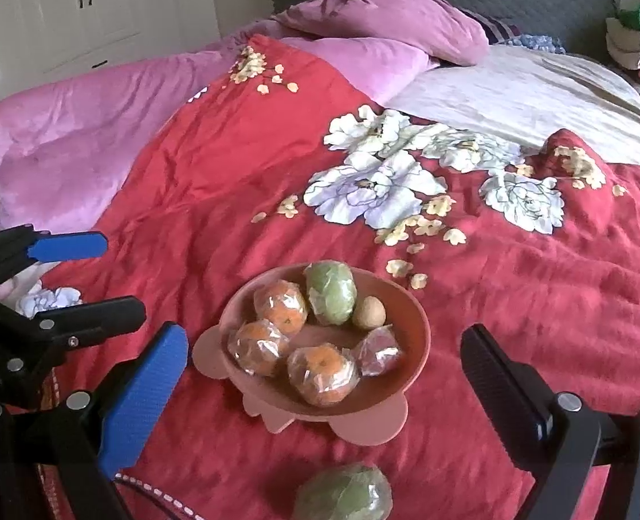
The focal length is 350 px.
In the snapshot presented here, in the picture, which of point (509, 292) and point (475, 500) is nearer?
point (475, 500)

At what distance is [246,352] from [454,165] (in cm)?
32.9

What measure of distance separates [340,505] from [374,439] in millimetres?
46

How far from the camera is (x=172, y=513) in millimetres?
169

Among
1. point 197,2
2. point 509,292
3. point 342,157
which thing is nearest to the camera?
point 509,292

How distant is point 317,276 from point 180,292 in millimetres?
138

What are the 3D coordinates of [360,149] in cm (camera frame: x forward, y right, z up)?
(45.4, 5.4, 14.8)

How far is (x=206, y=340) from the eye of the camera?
251 mm

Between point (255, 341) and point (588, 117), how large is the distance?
0.782 m

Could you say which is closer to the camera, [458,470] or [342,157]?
[458,470]

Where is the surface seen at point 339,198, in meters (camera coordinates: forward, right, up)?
(0.370, 0.021, 0.065)

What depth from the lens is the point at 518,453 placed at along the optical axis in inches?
2.61

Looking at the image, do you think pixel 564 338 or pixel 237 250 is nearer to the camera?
pixel 564 338

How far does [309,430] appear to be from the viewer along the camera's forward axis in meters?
0.204

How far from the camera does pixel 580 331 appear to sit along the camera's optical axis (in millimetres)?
209

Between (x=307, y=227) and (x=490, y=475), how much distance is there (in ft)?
0.879

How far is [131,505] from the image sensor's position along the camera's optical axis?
17.0 centimetres

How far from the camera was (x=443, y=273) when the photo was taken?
278mm

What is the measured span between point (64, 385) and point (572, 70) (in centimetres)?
147.9

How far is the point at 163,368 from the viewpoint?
96 mm

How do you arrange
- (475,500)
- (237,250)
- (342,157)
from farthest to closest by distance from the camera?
(342,157) → (237,250) → (475,500)

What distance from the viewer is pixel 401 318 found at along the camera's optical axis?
252mm

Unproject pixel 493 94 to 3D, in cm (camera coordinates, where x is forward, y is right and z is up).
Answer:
(66.8, 39.7, 37.1)
